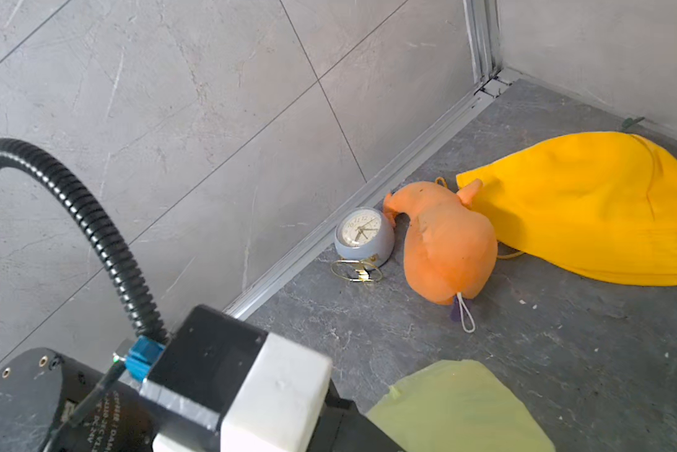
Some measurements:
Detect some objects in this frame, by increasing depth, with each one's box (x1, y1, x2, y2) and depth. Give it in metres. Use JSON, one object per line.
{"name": "orange plush toy", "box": [383, 180, 497, 308], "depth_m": 0.479}
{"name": "gray alarm clock", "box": [334, 208, 395, 267], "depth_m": 0.590}

